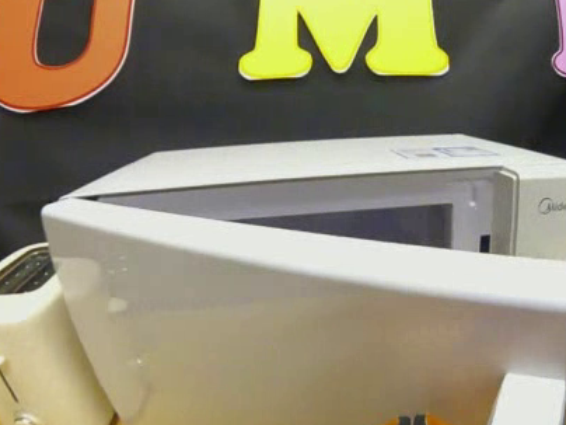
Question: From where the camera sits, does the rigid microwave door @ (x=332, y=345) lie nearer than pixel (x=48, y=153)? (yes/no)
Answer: Yes

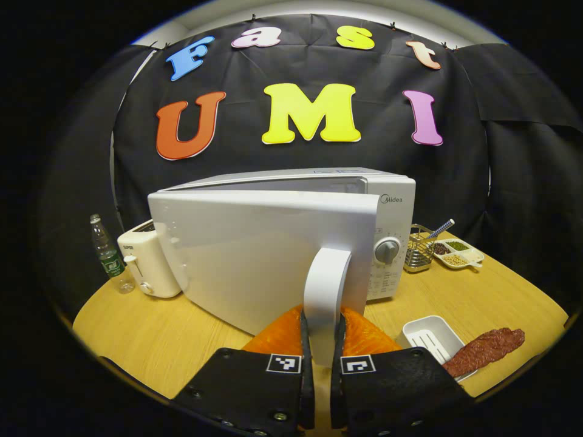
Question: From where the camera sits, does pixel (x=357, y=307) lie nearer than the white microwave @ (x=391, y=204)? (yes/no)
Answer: Yes

